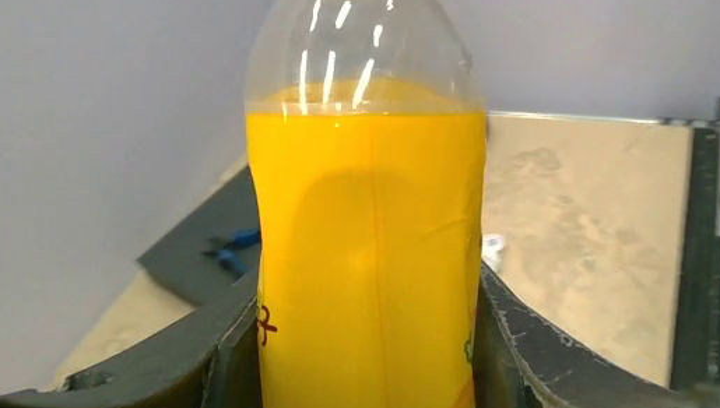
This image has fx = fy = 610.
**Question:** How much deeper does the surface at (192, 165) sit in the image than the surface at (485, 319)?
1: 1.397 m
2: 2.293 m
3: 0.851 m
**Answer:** 3

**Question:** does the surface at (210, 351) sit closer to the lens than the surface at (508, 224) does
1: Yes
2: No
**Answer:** 1

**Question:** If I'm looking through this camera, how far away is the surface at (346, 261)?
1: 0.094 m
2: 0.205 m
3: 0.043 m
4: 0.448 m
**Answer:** 1

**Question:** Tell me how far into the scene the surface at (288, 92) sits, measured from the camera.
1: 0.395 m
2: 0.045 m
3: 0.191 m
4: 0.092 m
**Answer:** 4

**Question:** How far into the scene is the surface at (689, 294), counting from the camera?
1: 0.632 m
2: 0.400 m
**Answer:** 1

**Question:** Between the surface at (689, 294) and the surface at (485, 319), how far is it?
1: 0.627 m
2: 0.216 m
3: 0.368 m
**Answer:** 1

